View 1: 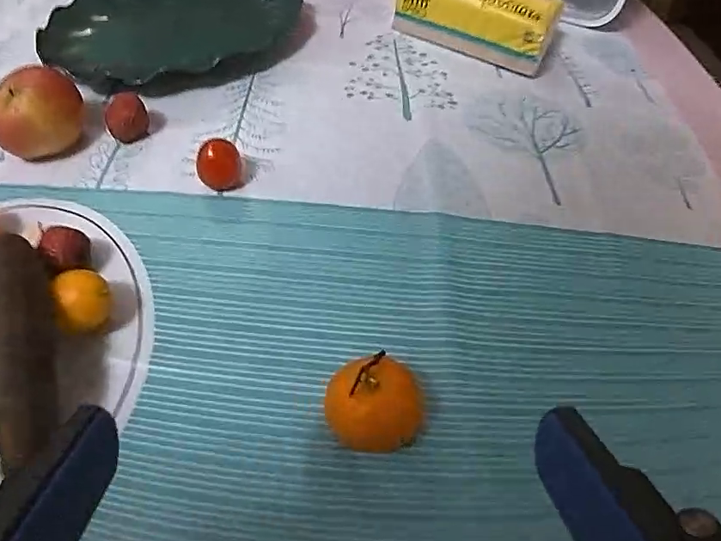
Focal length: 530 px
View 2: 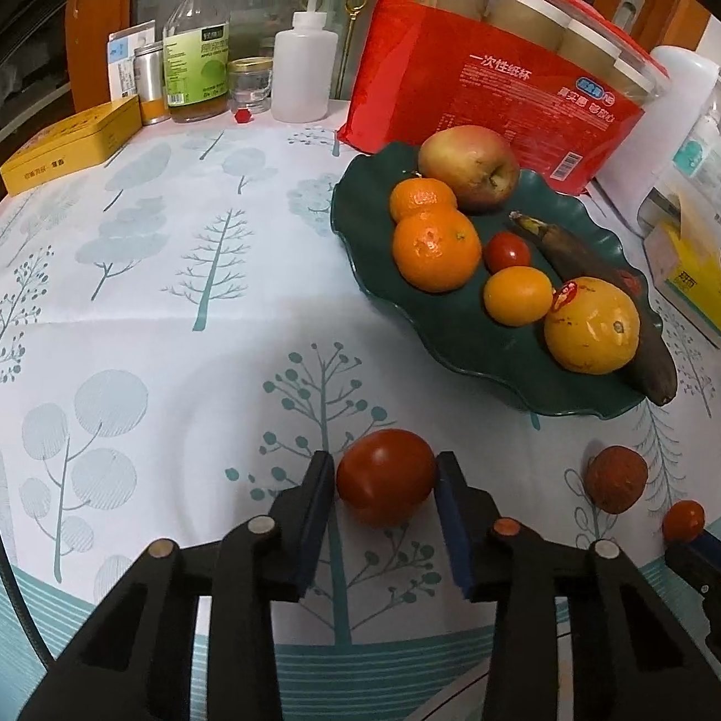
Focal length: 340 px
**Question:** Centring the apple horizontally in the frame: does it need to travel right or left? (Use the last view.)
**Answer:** Left

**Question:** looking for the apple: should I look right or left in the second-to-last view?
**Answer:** Left

